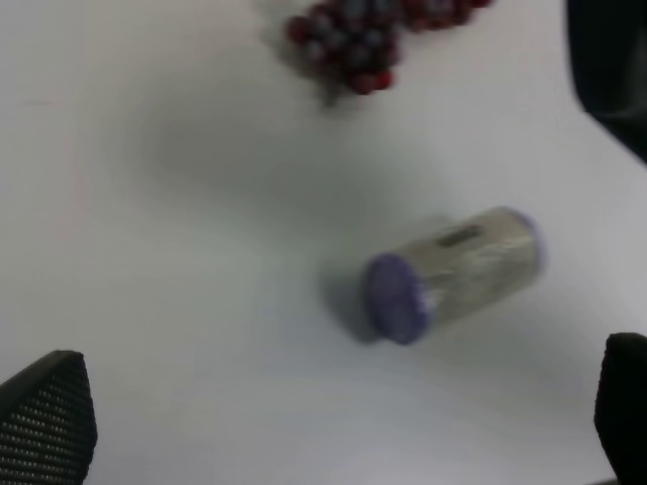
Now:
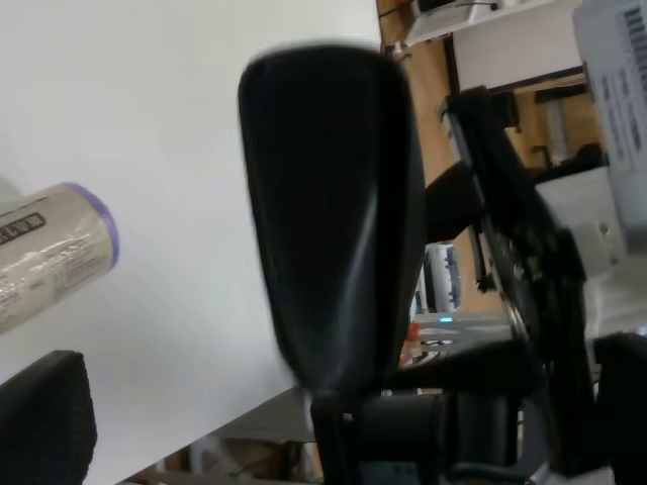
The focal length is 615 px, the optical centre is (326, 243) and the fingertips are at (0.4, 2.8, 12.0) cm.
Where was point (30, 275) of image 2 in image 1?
[473, 268]
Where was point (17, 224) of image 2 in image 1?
[460, 233]
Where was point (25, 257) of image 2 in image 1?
[467, 255]
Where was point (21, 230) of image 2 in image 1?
[462, 237]
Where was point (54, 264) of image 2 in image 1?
[490, 262]
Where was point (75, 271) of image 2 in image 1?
[509, 270]
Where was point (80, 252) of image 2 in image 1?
[510, 254]
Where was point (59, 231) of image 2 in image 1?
[491, 237]
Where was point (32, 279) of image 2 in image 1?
[475, 272]
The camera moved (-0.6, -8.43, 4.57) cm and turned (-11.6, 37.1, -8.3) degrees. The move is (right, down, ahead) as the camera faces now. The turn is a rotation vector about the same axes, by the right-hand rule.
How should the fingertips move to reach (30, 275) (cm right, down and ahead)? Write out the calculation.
In image 1: (473, 268)
Lens distortion: small
Corrected for the turn = (473, 268) rotated by (11.6, -37.1, 8.3) degrees = (60, 127)
Parallax in y = 127 - 275 = -148 px
Pixels from centre = 127 - 243 = -116 px
Depth = (focal length × move down - pixels from centre × move ahead) / parallax = (615 × (-8.43) - (-116) × 4.57) / (-148) = (-5184.45 - (-530.12)) / (-148) = -4654.33 / (-148) = 31.4 cm
Right of the camera ≈ -14.9 cm
Down from the camera ≈ 1.6 cm
From the fingertips = (right, down, depth) - fingertips = (-14.9, 1.6, 31.4) - (0.4, 2.8, 12.0) = (-15.3, -1.2, 19.4) cm
Between the fingers? no
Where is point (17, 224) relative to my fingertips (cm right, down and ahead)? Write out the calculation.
In image 1: (460, 233)
Lens distortion: small
Corrected for the turn = (460, 233) rotated by (11.6, -37.1, 8.3) degrees = (50, 86)
Parallax in y = 86 - 224 = -138 px
Pixels from centre = 86 - 243 = -157 px
Depth = (focal length × move down - pixels from centre × move ahead) / parallax = (615 × (-8.43) - (-157) × 4.57) / (-138) = (-5184.45 - (-717.49)) / (-138) = -4466.96 / (-138) = 32.4 cm
Right of the camera ≈ -16.0 cm
Down from the camera ≈ -1.0 cm
From the fingertips = (right, down, depth) - fingertips = (-16.0, -1.0, 32.4) - (0.4, 2.8, 12.0) = (-16.4, -3.8, 20.4) cm
Between the fingers? no
